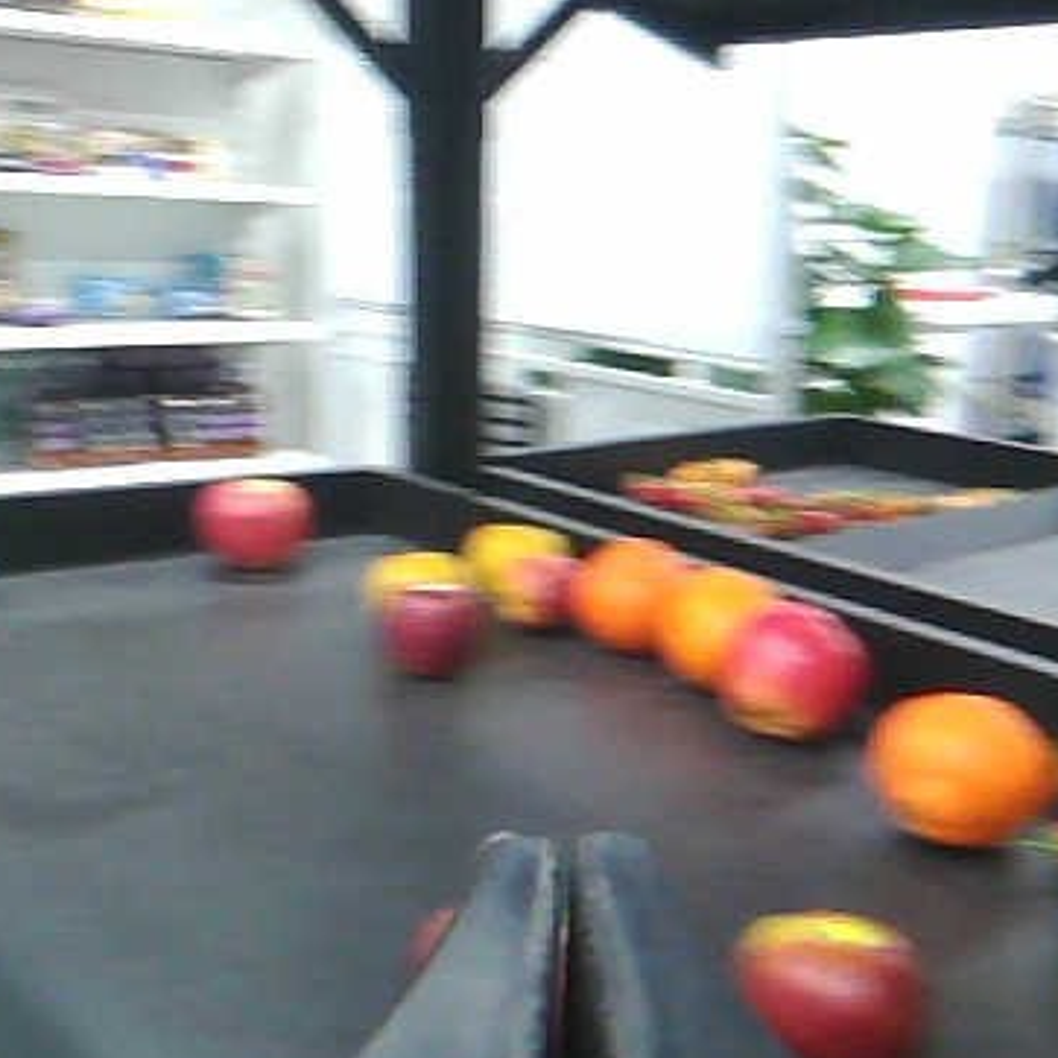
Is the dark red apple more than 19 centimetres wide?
No
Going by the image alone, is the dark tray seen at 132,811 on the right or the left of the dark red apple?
Left
